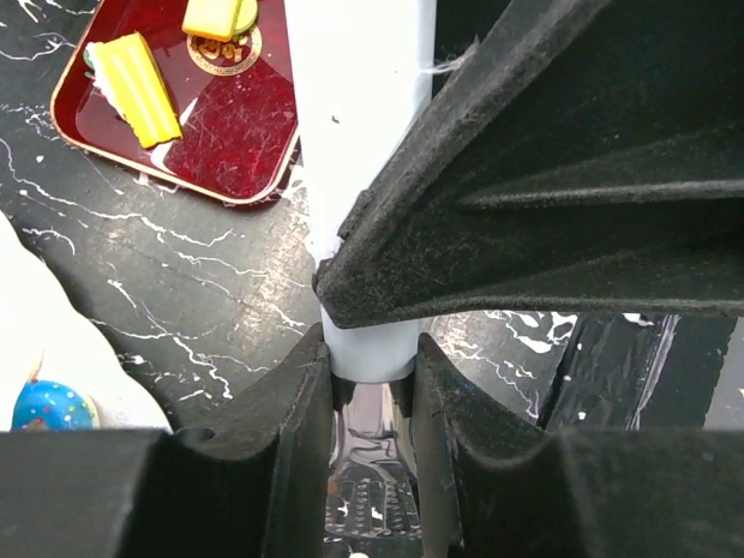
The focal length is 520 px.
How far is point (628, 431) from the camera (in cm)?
3.4
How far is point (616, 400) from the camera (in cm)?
40.0
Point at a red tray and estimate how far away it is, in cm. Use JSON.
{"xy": [227, 78], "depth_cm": 39.1}
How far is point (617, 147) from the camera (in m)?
0.074
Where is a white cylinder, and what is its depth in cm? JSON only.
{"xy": [360, 27], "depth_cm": 7.0}
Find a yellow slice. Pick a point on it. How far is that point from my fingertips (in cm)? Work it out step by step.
Where the fingertips would meet: at (373, 336), depth ≈ 14.9 cm
Yellow slice: at (127, 77), depth ≈ 35.0 cm
Ahead = object depth - fingertip depth = 35.0 - 14.9 = 20.1 cm
Right of the fingertips ≈ -17.0 cm
Down from the fingertips ≈ -15.2 cm
Total distance = sqrt(ahead^2 + right^2 + down^2) = sqrt(20.1^2 + (-17.0)^2 + (-15.2)^2) = 30.4 cm
